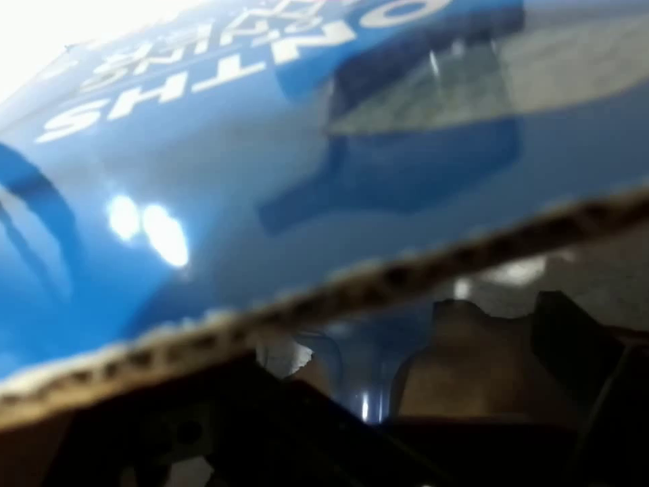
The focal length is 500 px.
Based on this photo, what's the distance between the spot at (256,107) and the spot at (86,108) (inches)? Roughly 2.3 in.
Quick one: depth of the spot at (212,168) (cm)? Roughly 7.0 cm.
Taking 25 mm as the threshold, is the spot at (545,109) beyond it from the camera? Yes.
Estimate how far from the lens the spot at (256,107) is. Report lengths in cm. Roughly 8.6 cm.
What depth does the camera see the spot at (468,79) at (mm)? Roughly 70 mm.
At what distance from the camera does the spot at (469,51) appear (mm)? Roughly 79 mm.
